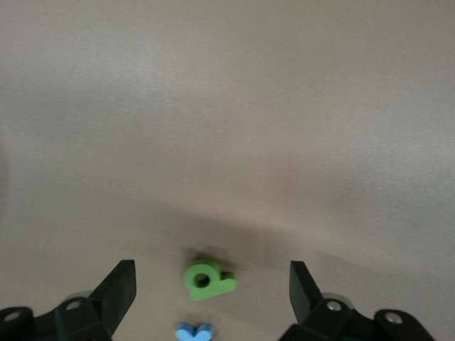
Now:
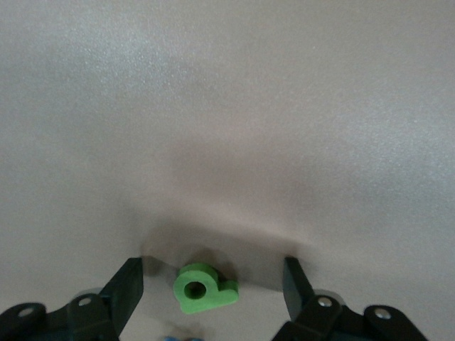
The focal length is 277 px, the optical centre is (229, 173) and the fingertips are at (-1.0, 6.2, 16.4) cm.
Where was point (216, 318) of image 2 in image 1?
[220, 305]
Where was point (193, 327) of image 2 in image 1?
[202, 312]
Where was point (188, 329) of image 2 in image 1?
[198, 315]
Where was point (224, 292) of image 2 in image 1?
[224, 281]
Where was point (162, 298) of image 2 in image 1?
[174, 287]
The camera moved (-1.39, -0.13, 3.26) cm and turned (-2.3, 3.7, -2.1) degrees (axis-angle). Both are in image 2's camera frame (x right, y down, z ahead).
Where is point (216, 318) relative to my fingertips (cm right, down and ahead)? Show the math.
Match in image 1: (220, 305)
Lens distortion: small
Without the rotation = (220, 305) rotated by (2.3, -3.7, 2.1) degrees = (198, 291)
Parallax in y = 291 − 318 = -27 px
Pixels from centre = 291 − 173 = 118 px
Depth = (focal length × move down − pixels from centre × move ahead) ÷ parallax = (277 × (-0.13) − 118 × 3.26) ÷ (-27) = (-36.01 − 384.68) ÷ (-27) = -420.69 ÷ (-27) = 15.6 cm
Right of the camera ≈ -0.8 cm
Down from the camera ≈ 8.3 cm
From the fingertips = (right, down, depth) − fingertips = (-0.8, 8.3, 15.6) − (-1.0, 6.2, 16.4) = (0.2, 2.1, -0.8) cm
If I closed now, would that point be between the fingertips? no
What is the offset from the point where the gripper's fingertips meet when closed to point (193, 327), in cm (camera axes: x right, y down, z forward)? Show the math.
Match in image 1: (202, 312)
Lens distortion: small
Without the rotation = (202, 312) rotated by (2.3, -3.7, 2.1) degrees = (180, 298)
Parallax in y = 298 − 327 = -29 px
Pixels from centre = 298 − 173 = 125 px
Depth = (focal length × move down − pixels from centre × move ahead) ÷ parallax = (277 × (-0.13) − 125 × 3.26) ÷ (-29) = (-36.01 − 407.5) ÷ (-29) = -443.51 ÷ (-29) = 15.3 cm
Right of the camera = (x − centre x) × depth ÷ focal length = (193 − 229) × 15.3 ÷ 277 = -2.0 cm
Down from the camera = (y − centre y) × depth ÷ focal length = (327 − 173) × 15.3 ÷ 277 = 8.5 cm
From the fingertips = (right, down, depth) − fingertips = (-2.0, 8.5, 15.3) − (-1.0, 6.2, 16.4) = (-1.0, 2.3, -1.1) cm
If I closed now, would that point be between the fingertips? no
